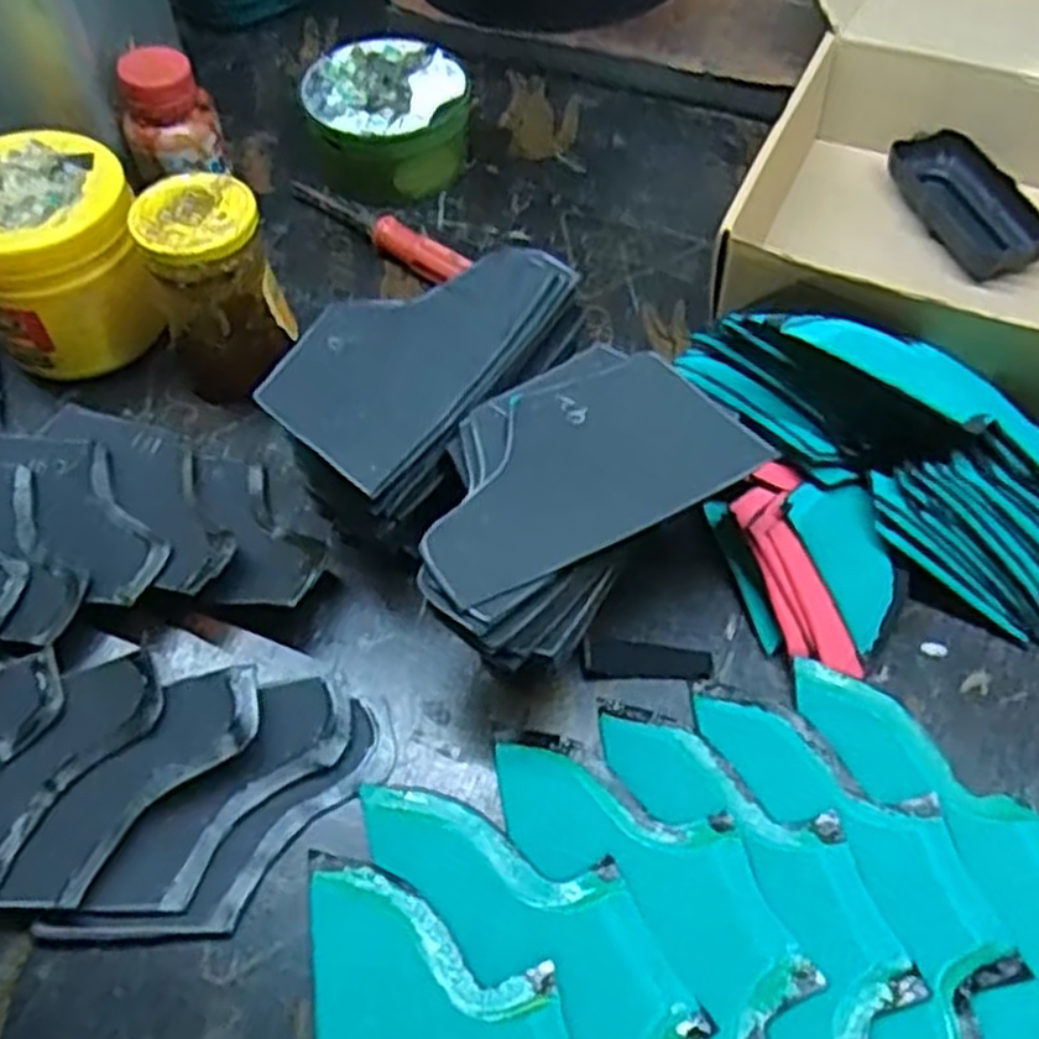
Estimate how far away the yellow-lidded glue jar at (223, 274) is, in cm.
50.2
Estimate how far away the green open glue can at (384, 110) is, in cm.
62.9
